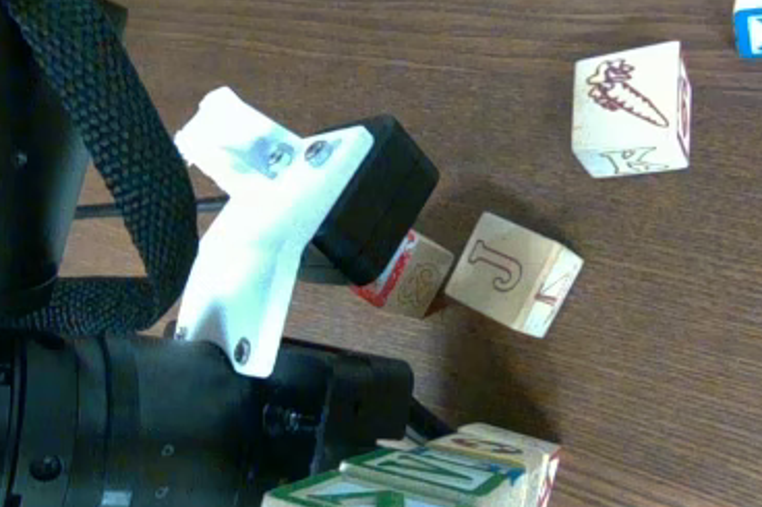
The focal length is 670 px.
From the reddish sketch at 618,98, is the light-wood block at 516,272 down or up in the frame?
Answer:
down
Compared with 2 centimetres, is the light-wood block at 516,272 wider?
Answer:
yes
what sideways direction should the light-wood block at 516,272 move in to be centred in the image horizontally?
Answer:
left
